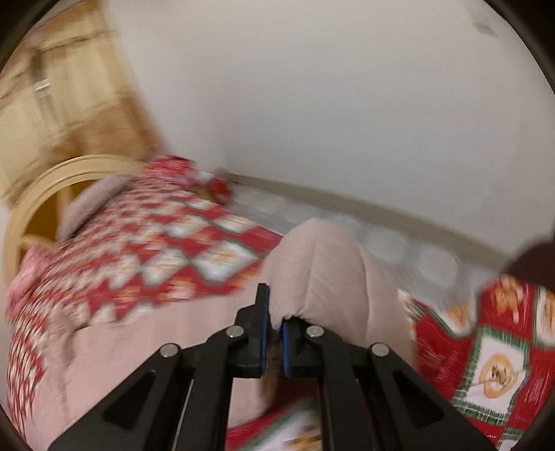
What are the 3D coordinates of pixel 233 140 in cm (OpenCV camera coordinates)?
(-29.9, -74.3, 151.0)

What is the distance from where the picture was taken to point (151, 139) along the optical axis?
1.308m

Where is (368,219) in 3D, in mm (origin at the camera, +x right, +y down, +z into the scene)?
(549, -96, 1117)

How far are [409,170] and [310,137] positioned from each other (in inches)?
21.02

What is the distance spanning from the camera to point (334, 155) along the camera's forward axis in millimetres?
1002

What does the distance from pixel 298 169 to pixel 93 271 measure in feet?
3.926

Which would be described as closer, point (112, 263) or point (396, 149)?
point (112, 263)

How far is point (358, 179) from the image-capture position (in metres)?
0.995

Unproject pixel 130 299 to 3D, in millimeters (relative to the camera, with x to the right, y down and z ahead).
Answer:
(-280, 124, 337)

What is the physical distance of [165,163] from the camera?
50.75 inches

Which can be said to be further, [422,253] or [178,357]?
[422,253]

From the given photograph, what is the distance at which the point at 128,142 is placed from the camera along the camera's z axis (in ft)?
3.955

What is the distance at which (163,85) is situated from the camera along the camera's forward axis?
1208 millimetres

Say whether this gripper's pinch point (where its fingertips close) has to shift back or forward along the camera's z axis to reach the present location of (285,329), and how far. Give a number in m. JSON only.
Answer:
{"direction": "back", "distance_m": 0.047}

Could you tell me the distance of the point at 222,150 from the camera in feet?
5.637

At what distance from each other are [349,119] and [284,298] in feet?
3.112

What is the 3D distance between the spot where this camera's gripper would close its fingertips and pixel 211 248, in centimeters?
28.1

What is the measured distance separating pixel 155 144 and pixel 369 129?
147.2 centimetres

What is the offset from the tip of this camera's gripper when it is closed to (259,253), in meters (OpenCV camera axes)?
(-0.021, -0.009, 0.214)

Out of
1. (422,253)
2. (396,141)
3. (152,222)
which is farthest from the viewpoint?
(422,253)

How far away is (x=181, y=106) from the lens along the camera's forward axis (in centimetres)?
138.8

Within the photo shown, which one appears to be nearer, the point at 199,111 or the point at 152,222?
the point at 152,222

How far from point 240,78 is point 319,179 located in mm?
791

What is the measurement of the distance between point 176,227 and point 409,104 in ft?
2.896

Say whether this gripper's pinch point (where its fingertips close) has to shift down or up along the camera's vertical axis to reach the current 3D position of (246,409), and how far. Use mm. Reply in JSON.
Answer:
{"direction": "down", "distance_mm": 119}

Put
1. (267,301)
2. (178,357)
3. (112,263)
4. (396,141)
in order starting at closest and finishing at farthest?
(178,357), (267,301), (112,263), (396,141)

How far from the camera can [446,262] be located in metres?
0.775
